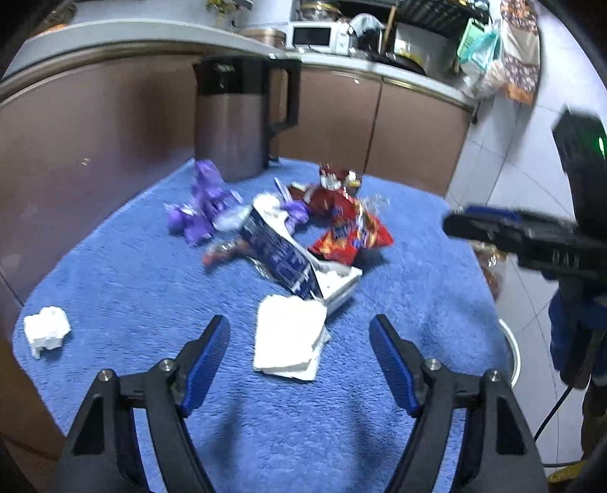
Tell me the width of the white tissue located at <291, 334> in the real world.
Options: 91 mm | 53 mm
53 mm
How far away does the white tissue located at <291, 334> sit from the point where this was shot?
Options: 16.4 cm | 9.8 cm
16.4 cm
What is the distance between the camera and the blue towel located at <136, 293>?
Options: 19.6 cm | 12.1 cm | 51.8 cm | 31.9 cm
19.6 cm
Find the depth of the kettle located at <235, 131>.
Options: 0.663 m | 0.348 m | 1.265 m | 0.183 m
0.348 m
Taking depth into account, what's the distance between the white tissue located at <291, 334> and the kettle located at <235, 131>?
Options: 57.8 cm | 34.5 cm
34.5 cm
